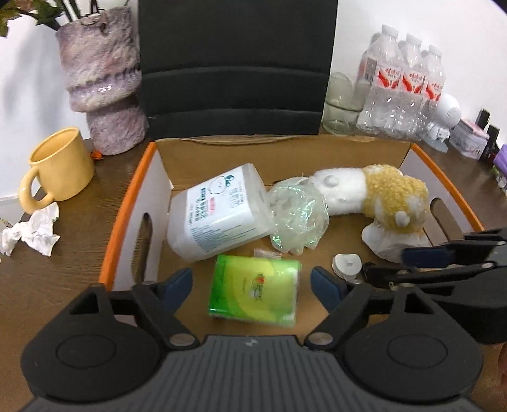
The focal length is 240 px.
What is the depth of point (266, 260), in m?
0.180
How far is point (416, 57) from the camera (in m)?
0.302
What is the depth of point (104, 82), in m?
0.247
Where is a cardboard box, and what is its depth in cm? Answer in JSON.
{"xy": [173, 165], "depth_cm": 25.6}
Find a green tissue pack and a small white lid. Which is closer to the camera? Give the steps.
Green tissue pack: at (250, 289), depth: about 16.8 cm
Small white lid: at (388, 30), depth: about 27.2 cm
Compare the depths: 16.8 < 27.2
Closer: green tissue pack
